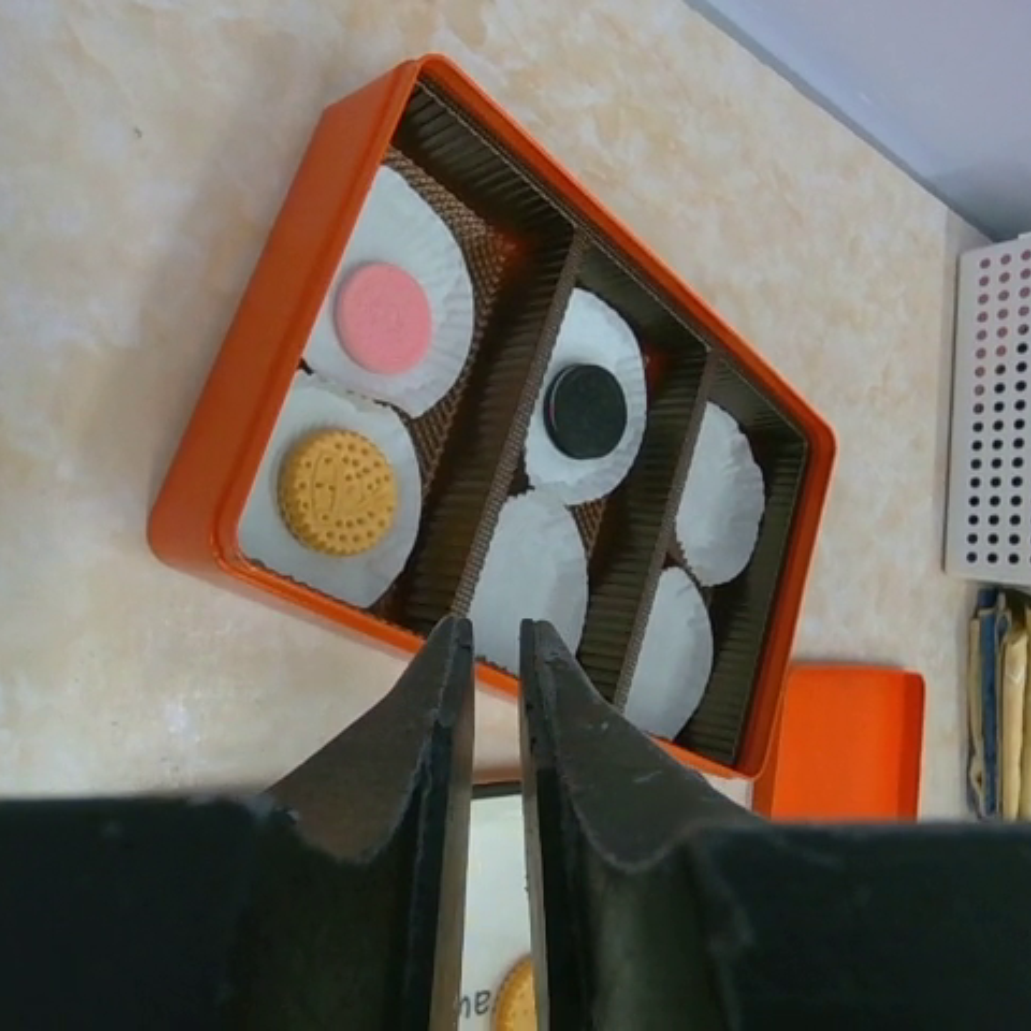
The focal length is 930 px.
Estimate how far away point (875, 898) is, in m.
0.03
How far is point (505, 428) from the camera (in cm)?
37.5
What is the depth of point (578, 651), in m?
0.44
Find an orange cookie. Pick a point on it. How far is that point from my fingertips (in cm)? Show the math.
Where the fingertips would meet: pixel (494, 636), depth ≈ 14.9 cm
Orange cookie: pixel (336, 484), depth ≈ 35.3 cm
Forward = object depth - fingertip depth = 35.3 - 14.9 = 20.4 cm
Right of the fingertips ≈ -6.0 cm
Down from the fingertips ≈ -3.1 cm
Straight-line distance = √(forward² + right² + down²) = √(20.4² + (-6.0)² + (-3.1)²) = 21.5 cm
